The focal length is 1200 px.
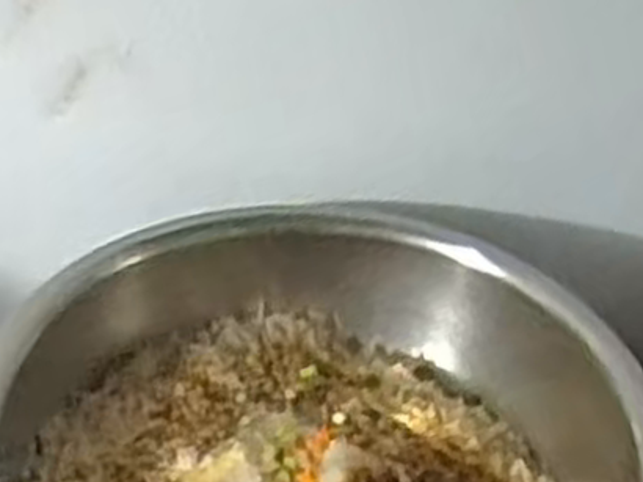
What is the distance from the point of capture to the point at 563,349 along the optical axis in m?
0.750

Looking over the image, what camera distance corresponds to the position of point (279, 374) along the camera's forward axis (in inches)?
30.98

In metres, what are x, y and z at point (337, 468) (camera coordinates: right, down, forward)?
(0.009, 0.128, 0.669)

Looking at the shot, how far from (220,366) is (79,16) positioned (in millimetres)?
242

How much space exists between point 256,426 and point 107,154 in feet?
0.744

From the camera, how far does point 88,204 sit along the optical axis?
83.5 cm

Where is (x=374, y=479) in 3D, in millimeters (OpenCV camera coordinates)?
(29, 134, 669)

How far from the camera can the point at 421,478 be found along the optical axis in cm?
68.9

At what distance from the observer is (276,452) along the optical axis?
688mm

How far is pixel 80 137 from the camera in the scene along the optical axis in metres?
0.819

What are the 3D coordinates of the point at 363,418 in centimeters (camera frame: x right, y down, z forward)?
(2.5, 10.8, 72.4)

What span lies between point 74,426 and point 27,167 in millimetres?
193

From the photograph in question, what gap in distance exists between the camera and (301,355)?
32.07 inches

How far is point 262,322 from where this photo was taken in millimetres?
843

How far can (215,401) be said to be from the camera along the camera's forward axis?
2.465 feet

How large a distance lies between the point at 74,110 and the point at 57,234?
9.3cm

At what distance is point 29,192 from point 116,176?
2.46 inches

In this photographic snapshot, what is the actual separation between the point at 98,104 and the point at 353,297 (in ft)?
0.785
